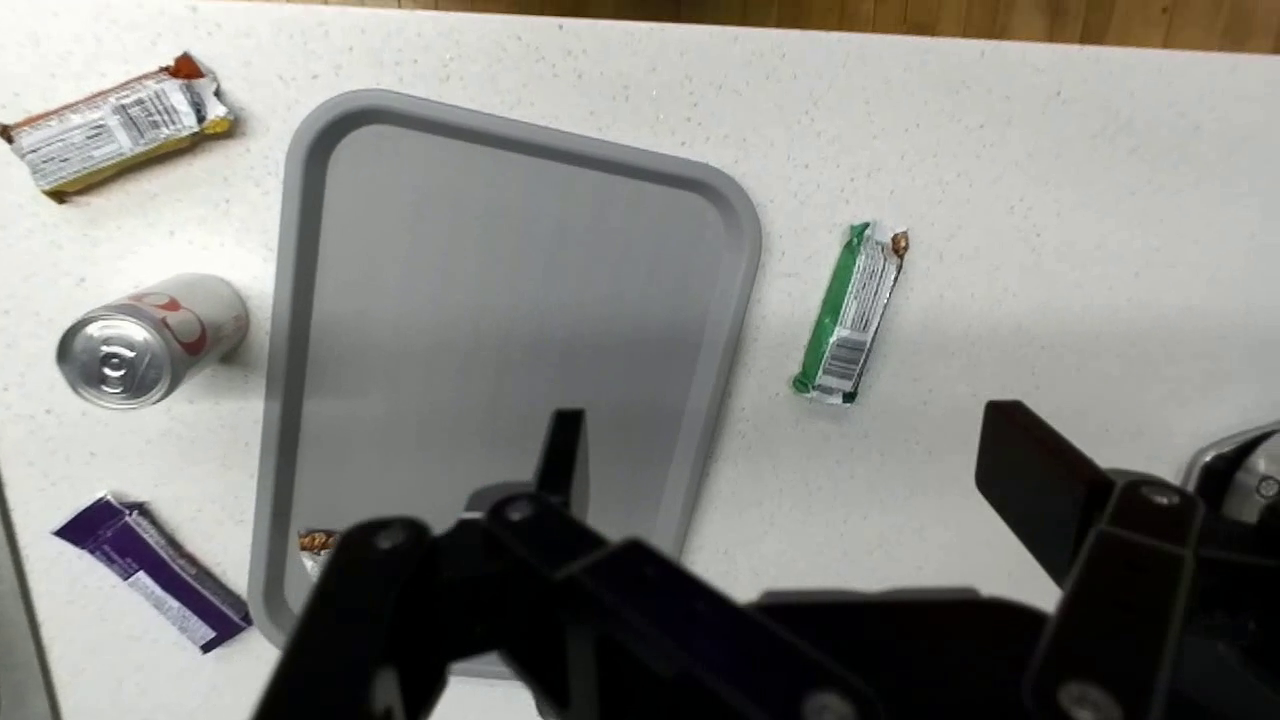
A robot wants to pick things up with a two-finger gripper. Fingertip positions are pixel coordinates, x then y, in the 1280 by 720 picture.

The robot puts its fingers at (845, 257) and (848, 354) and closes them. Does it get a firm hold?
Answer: No

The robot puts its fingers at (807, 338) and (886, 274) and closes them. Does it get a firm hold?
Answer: No

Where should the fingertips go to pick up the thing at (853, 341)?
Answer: [[810, 287], [881, 332]]

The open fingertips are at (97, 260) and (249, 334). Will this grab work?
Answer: No

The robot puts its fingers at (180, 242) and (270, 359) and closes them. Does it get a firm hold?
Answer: No

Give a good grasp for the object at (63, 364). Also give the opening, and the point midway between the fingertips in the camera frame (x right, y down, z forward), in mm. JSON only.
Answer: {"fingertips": [[99, 286], [192, 401]], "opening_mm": 77, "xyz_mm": [-278, -3, 407]}

